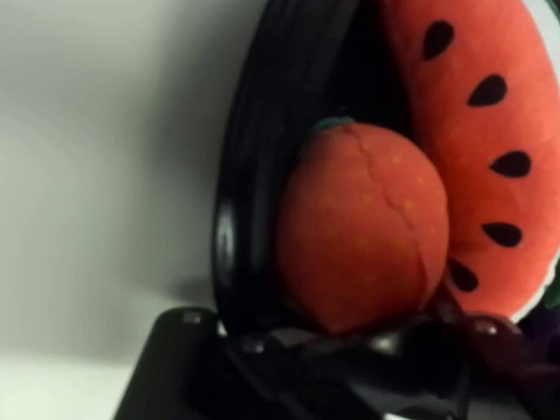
further back: the plush watermelon slice at (510, 123) or the spot at pixel (12, 61) - The plush watermelon slice at (510, 123)
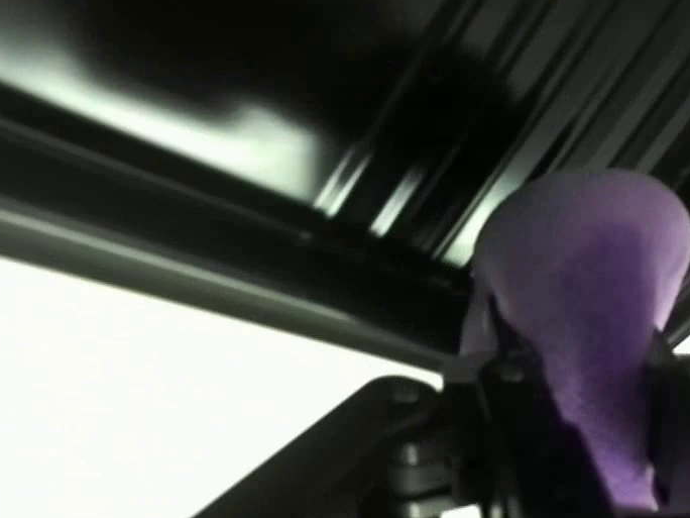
further back: the spot at pixel (592, 218) or the spot at pixel (493, 120) - The spot at pixel (493, 120)
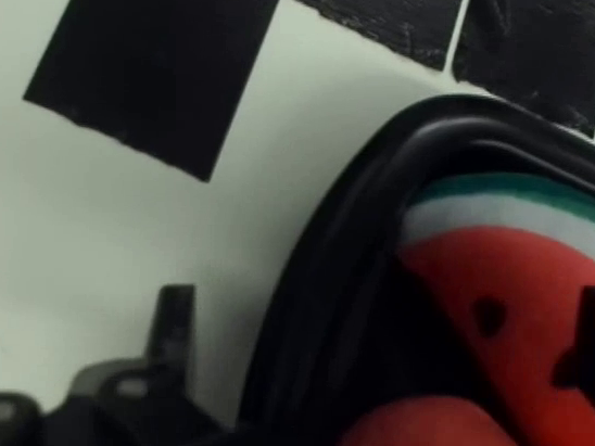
further back: the spot at pixel (42, 231) or the spot at pixel (472, 14) - The spot at pixel (472, 14)
